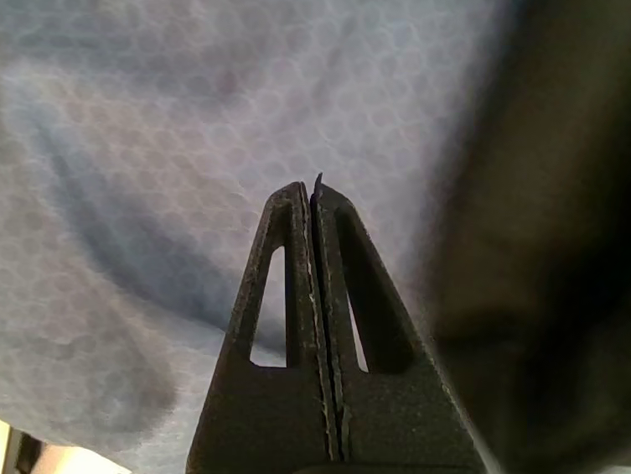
[INFO] farthest of the point at x=513, y=288 and the point at x=503, y=8: The point at x=513, y=288
[INFO] distance camera to the point at x=422, y=141: 0.17 metres
[INFO] 3D dist the point at x=422, y=141 to the garment at x=628, y=205: 0.06 metres
